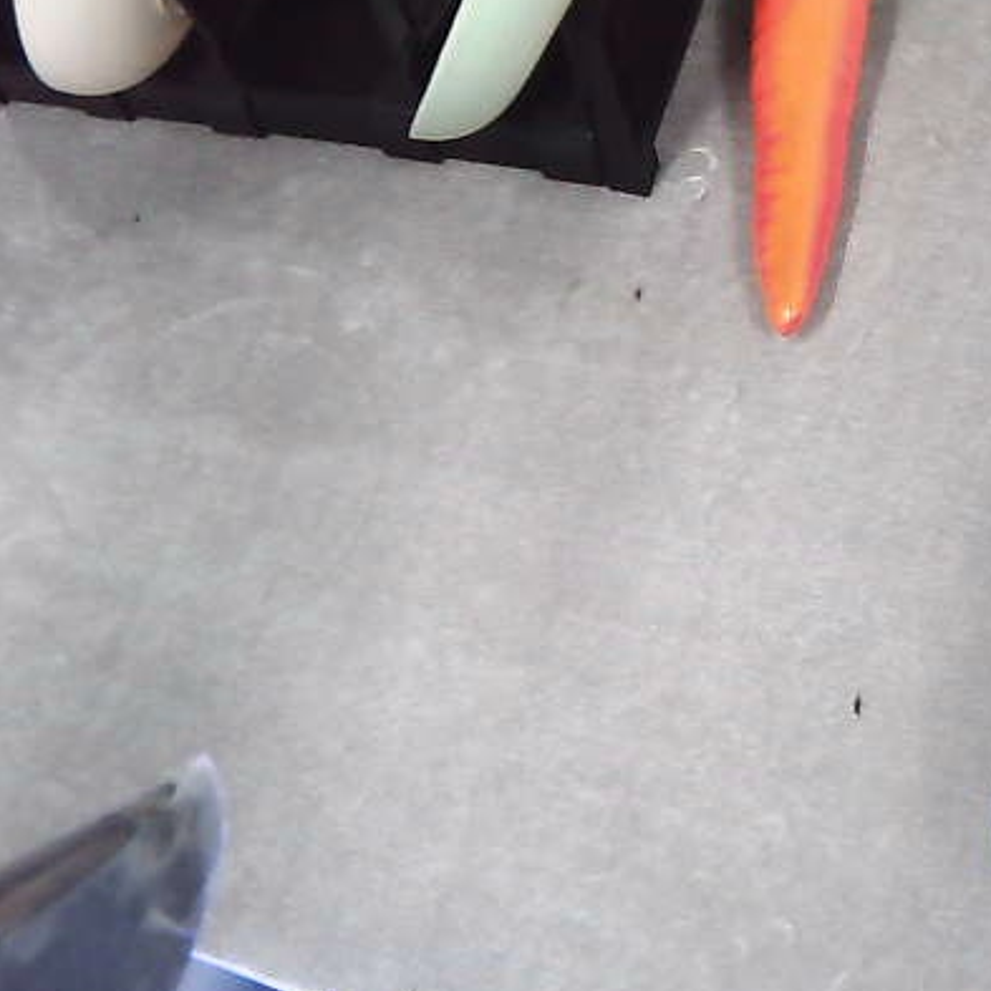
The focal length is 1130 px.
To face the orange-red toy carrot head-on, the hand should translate 64 millimetres to the right and 106 millimetres up.
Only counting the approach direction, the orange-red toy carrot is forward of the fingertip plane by 302 millimetres.
